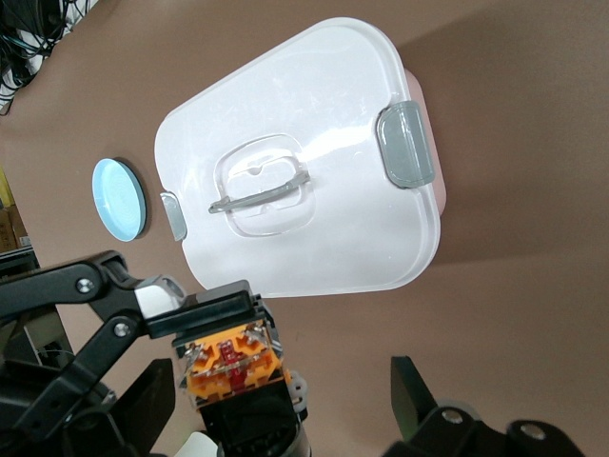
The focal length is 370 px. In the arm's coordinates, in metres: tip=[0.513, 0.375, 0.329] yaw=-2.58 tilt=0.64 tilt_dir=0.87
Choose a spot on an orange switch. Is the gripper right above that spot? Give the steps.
Orange switch: pixel (230, 360)
Spot straight below the gripper: (282, 364)
Offset right in the picture ~ 0.000 m
Offset up in the picture ~ 0.020 m
Picture right, in the arm's axes = (cos(yaw), sin(yaw)) = (cos(-2.58), sin(-2.58)) = (-0.846, -0.533)
Picture up, in the arm's axes = (-sin(yaw), cos(yaw)) = (0.533, -0.846)
Move = offset right * picture right + offset up * picture up = 0.000 * (-0.846, -0.533) + 0.020 * (0.533, -0.846) = (0.011, -0.017) m
Target = tip + move = (0.513, 0.375) + (0.011, -0.017) = (0.524, 0.358) m
Length of the move = sqrt(0.011**2 + (-0.017)**2) = 0.02025 m
Lined up (within 0.02 m)? 0.02025 >= 0.02, so no
